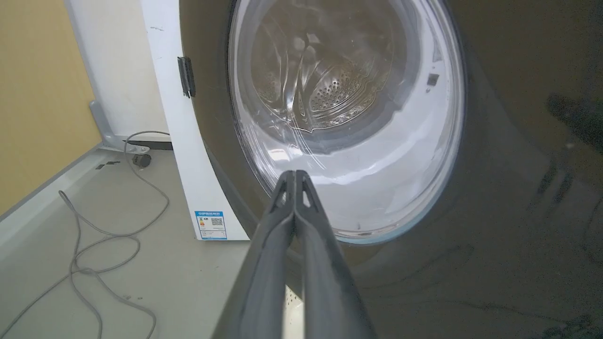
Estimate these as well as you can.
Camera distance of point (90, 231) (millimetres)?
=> About 673 millimetres.
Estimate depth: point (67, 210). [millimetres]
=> About 741 millimetres.
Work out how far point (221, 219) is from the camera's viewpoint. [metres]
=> About 0.593 metres.
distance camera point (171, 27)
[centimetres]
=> About 35.2 centimetres.
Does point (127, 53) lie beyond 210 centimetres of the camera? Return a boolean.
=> False
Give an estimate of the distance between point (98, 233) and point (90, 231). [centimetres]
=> About 2.6 centimetres.
